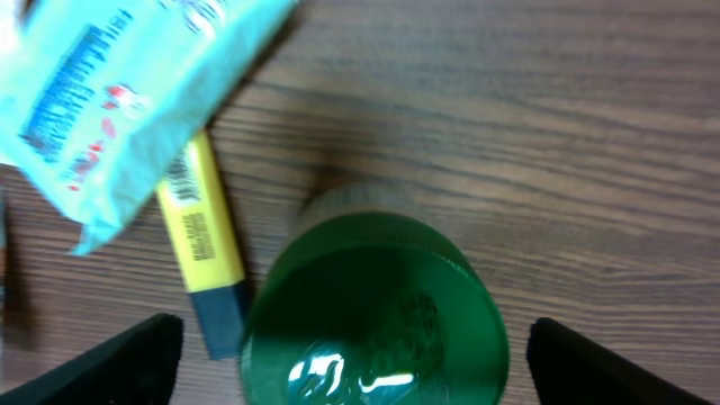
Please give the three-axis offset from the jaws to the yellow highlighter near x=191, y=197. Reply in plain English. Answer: About 7 cm left, 1 cm up and 6 cm forward.
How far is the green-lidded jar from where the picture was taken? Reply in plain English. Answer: Close to 8 cm.
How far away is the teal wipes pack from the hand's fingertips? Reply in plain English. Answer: Around 11 cm to the teal wipes pack.
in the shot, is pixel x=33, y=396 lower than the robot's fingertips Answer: Yes.
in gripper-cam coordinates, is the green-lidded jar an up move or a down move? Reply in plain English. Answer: Go up.
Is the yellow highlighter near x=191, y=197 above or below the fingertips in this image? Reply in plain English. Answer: The yellow highlighter near x=191, y=197 appears above the fingertips in the image.
